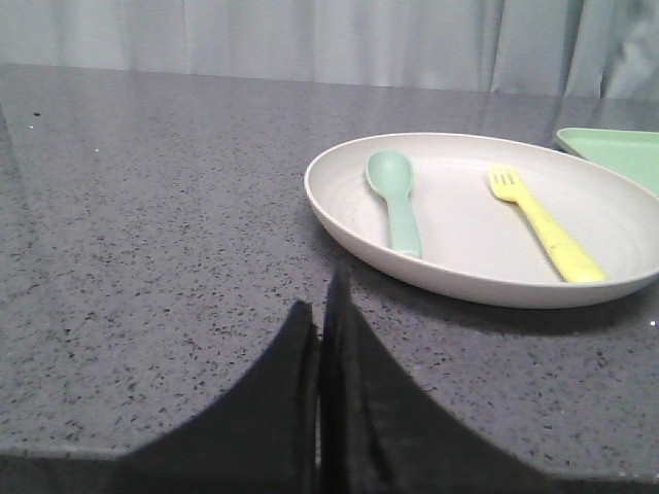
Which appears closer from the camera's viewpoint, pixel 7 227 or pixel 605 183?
pixel 7 227

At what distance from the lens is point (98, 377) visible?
0.662 ft

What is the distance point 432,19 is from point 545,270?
0.518m

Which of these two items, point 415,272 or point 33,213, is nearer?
point 415,272

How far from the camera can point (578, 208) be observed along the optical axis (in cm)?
36.2

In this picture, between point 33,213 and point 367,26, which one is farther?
point 367,26

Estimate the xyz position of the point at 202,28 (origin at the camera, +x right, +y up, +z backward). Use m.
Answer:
(-0.180, 0.275, -0.713)

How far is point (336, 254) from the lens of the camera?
29.8cm

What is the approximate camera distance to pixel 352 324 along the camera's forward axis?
0.098 metres

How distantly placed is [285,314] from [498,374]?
0.099 meters

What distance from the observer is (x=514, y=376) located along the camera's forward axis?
0.214m

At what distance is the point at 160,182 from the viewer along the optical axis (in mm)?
381

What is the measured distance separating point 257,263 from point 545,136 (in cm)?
39.9

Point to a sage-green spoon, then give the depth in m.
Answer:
(396,201), 0.340 m

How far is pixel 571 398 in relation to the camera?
0.204 m

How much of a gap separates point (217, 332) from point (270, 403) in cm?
16.6

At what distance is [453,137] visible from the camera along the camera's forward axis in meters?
0.424

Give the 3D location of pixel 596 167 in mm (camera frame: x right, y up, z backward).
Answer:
(195, 42, -373)
